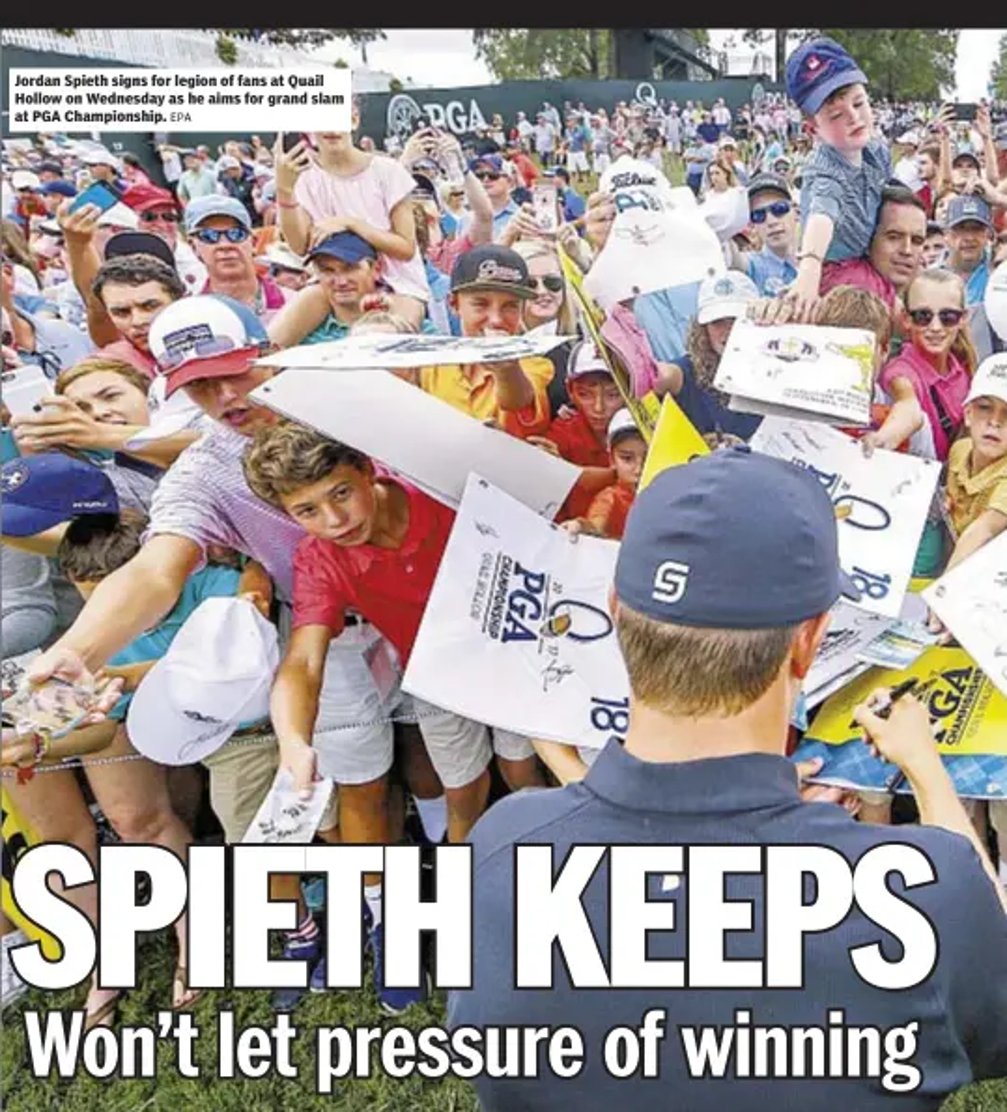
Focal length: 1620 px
From where this photo was taken, how far away is the white paper sign seen at (419, 434)? (in m) No need to be exact.
Answer:
roughly 1.9 metres
please estimate depth for the white baseball cap seen at (206, 683)
(in m) No need to be exact.
Answer:
roughly 1.9 metres
How far is it from the white pga flag seen at (522, 627) over to point (886, 511)? (in m) No need to be exact.
Answer:
roughly 0.4 metres
